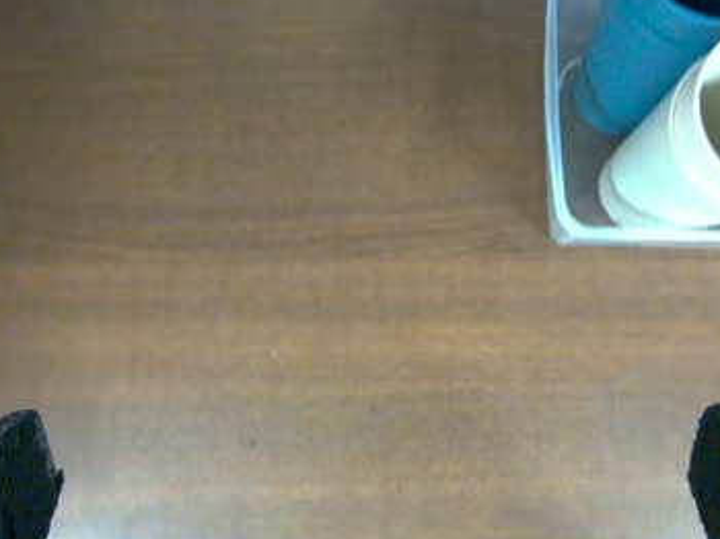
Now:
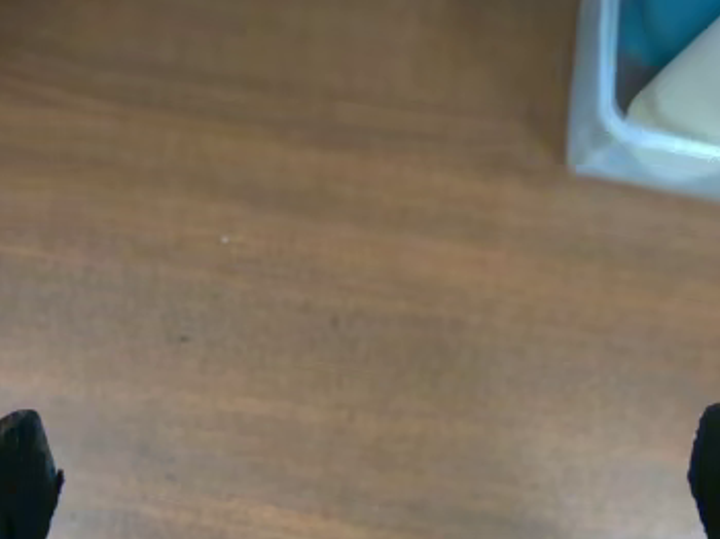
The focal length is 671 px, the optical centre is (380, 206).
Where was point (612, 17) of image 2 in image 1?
[556, 128]
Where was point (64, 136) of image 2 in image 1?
[129, 286]
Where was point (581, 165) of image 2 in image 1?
[563, 238]
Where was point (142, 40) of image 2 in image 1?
[176, 191]
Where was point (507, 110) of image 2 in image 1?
[492, 195]
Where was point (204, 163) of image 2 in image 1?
[244, 289]
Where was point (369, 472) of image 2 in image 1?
[422, 531]
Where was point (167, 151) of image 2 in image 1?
[213, 284]
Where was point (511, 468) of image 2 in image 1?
[541, 512]
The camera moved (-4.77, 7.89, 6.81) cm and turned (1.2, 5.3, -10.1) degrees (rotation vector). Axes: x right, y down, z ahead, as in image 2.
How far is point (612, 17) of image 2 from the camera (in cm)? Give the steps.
In image 1: (556, 128)
Lens distortion: small
Corrected for the turn = (556, 128) rotated by (-1.2, -5.3, 10.1) degrees = (501, 170)
Disparity in y = 170 − 17 = 153 px
Pixels from centre = 170 − 206 = -36 px
Depth = (focal length × move down − pixels from centre × move ahead) / disparity = (671 × 7.89 − (-36) × 6.81) / 153 = (5294.19 − (-245.16)) / 153 = 5539.35 / 153 = 36.2 cm
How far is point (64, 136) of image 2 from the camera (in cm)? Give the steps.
In image 1: (129, 286)
Lens distortion: small
Corrected for the turn = (129, 286) rotated by (-1.2, -5.3, 10.1) degrees = (43, 251)
Disparity in y = 251 − 136 = 115 px
Pixels from centre = 251 − 206 = 45 px
Depth = (focal length × move down − pixels from centre × move ahead) / disparity = (671 × 7.89 − 45 × 6.81) / 115 = (5294.19 − 306.45) / 115 = 4987.74 / 115 = 43.4 cm
